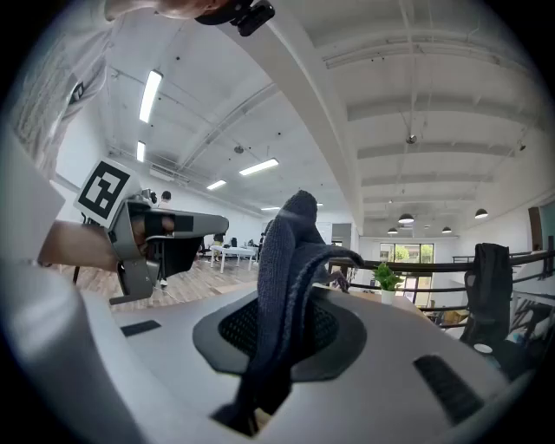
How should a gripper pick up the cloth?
Pinch a fold of the fabric firmly and lift it slowly so it doesn't slip or snag.
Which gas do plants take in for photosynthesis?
Carbon dioxide
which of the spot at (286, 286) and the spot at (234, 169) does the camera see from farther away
spot at (234, 169)
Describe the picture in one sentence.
A fisheye view from a gripper shows dark blue fabric held up in front of the camera, in a bright, white-ceilinged room with wooden flooring, hanging lamps, a potted plant and a black-and-white marker on a device at left.
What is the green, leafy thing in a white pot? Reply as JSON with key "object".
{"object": "plant"}
